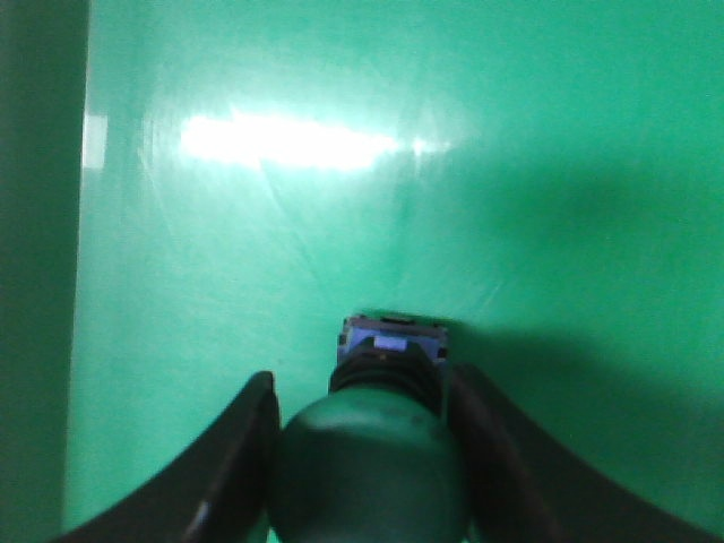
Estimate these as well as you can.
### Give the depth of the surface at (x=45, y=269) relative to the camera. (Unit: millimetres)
Maybe 181 mm.

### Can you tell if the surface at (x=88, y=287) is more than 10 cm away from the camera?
Yes.

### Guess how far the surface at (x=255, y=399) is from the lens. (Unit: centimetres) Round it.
10 cm or so.

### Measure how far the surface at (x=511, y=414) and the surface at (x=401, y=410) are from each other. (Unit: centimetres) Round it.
Around 2 cm.

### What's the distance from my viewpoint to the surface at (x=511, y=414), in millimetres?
I'd say 92 mm.

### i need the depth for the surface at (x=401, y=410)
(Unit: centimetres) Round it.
The camera is 11 cm from the surface at (x=401, y=410).

